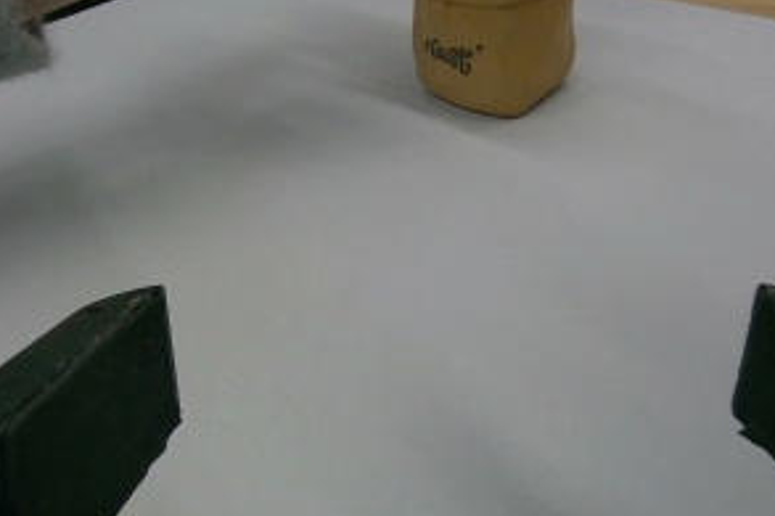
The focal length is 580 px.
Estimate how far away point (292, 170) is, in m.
0.285
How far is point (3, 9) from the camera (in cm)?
23.1
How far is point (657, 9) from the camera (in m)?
0.365
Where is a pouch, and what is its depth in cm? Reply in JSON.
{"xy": [498, 30], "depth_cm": 26.2}
